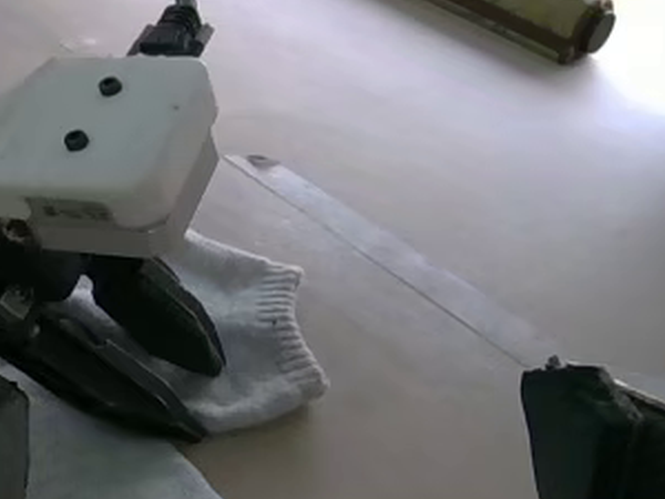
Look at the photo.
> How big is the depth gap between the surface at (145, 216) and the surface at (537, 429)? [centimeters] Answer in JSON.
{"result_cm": 9.0}
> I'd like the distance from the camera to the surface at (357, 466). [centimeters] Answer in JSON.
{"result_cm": 24.7}
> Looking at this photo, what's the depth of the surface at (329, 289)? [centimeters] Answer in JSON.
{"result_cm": 30.7}
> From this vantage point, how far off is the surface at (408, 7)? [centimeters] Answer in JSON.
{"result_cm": 53.0}
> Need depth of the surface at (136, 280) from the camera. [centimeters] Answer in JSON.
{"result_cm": 25.4}
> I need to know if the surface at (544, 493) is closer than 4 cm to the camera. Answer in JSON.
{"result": false}
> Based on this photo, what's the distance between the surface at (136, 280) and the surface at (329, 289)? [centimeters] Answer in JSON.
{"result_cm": 7.8}
